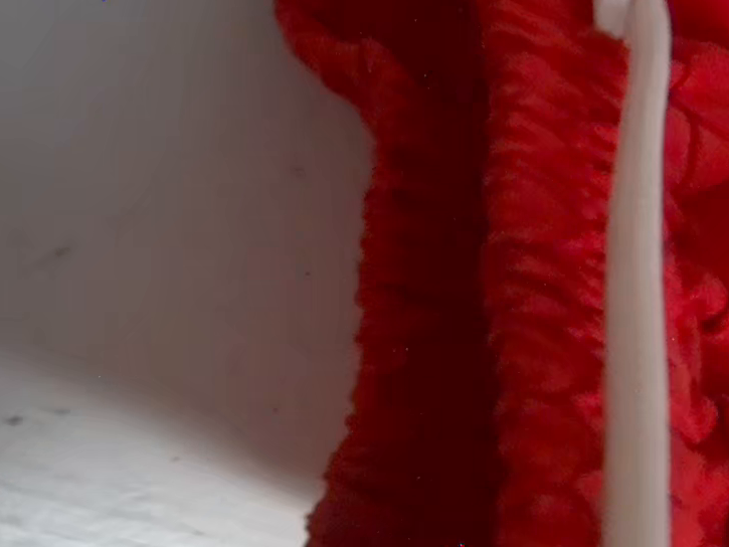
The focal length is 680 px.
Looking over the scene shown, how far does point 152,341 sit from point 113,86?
0.042 m

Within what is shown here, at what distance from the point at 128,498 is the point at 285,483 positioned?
0.111 feet

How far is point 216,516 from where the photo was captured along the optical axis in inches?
5.84

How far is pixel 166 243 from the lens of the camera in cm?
13.5

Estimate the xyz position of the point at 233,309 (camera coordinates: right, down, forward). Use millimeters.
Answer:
(-25, 8, 144)

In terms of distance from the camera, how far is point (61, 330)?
0.419 ft

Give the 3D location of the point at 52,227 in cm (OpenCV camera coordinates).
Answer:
(-5.0, -0.6, 12.5)

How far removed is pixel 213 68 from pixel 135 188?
0.025 meters

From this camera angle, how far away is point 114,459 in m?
0.135

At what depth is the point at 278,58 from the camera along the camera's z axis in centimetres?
14.0

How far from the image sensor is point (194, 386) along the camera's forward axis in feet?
0.466

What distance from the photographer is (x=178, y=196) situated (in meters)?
0.135

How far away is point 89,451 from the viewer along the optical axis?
0.133 meters

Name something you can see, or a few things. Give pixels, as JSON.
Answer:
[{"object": "white drawstring", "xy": [635, 322]}]

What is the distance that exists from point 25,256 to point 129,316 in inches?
0.73
